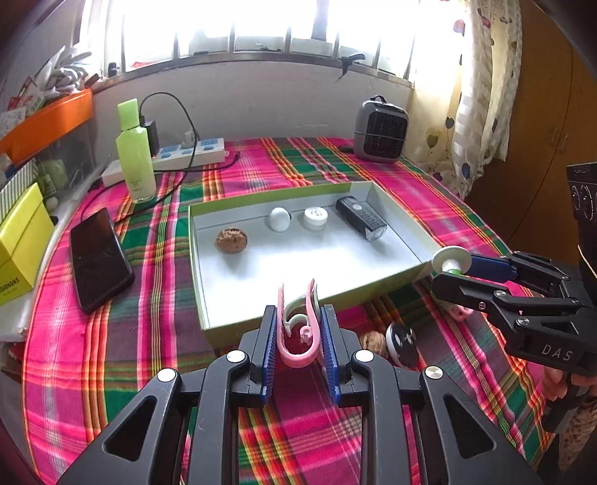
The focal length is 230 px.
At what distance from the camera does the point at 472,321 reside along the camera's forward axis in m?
0.193

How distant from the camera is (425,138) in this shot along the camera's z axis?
60.4cm

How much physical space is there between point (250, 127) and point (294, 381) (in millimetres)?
580

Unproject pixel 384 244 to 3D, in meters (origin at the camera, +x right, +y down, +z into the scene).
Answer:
(0.102, -0.010, 0.260)

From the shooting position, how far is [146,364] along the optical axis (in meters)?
0.138

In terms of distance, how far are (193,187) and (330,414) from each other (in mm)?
330

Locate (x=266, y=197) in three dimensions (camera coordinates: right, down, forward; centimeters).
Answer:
(-3.6, -6.3, 25.3)

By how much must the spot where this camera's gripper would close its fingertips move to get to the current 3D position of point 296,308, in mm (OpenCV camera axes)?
(-1, -6, -13)

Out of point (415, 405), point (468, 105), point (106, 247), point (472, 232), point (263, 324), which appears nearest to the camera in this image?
point (415, 405)

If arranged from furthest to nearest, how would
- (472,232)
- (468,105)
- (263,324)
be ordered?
(468,105) > (472,232) > (263,324)

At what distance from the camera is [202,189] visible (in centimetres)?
30.5

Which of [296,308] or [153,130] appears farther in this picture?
[153,130]

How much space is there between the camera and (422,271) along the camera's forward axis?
211 millimetres

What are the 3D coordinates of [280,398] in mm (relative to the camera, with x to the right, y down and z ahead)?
(-13, 102, 139)

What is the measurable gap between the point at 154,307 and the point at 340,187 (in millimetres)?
251

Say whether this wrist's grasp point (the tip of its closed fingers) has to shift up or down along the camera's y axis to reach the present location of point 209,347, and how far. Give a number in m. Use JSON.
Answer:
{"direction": "down", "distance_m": 0.038}

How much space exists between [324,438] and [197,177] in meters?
0.376

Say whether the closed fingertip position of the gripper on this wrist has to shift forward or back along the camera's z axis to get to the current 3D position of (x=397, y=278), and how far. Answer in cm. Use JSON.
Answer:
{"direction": "forward", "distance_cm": 6.1}

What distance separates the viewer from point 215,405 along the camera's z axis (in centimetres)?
5.3

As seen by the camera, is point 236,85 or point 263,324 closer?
point 263,324

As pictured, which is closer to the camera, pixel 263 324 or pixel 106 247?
pixel 263 324

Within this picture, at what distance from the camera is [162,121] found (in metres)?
0.423

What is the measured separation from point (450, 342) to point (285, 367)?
158mm

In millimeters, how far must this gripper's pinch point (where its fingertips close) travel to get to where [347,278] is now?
103

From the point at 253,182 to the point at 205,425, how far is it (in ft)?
1.040

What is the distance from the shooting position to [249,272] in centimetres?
21.3

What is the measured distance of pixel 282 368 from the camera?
0.155 metres
